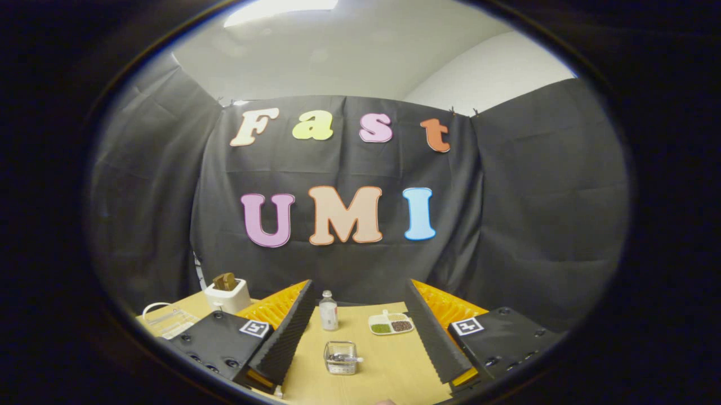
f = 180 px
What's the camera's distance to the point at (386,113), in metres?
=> 1.097 metres
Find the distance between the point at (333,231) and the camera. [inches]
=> 35.2 inches
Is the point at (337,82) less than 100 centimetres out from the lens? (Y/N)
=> N
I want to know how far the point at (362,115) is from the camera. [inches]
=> 41.9 inches
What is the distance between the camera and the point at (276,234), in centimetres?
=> 84.8 centimetres
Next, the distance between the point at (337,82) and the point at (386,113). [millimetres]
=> 1805 millimetres
